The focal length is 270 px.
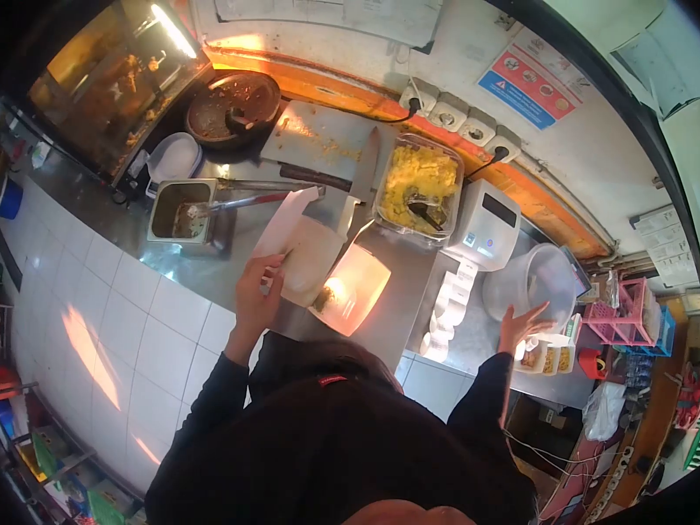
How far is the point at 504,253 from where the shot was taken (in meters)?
0.680

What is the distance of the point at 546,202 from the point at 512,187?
0.444 feet

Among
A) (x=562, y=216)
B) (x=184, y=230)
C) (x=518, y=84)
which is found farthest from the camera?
(x=562, y=216)

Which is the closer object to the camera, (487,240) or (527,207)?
(487,240)

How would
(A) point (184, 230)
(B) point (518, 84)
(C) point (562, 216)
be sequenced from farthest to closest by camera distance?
1. (C) point (562, 216)
2. (A) point (184, 230)
3. (B) point (518, 84)

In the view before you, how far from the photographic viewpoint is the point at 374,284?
2.017ft

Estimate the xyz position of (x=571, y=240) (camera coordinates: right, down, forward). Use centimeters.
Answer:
(83.2, -9.8, 76.0)

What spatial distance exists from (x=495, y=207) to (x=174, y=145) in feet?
3.120

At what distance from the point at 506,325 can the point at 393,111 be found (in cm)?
64.6

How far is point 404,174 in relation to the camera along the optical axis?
0.678 m

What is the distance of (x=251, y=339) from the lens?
1.280ft

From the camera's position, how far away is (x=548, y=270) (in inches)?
31.30

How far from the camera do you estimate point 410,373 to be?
1.404m

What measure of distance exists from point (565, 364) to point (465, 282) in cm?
67.5

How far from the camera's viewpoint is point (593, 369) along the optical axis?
0.766 meters

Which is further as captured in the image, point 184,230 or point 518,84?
point 184,230

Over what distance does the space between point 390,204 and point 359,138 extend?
23.2 cm

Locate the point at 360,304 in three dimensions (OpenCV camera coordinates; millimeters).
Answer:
(24, 96, 613)

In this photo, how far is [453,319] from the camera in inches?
27.80

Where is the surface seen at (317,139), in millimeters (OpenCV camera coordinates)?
(-96, -350, 709)

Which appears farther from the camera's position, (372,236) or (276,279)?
(372,236)

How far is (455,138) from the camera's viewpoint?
68.4 centimetres

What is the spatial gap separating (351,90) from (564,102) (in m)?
0.565
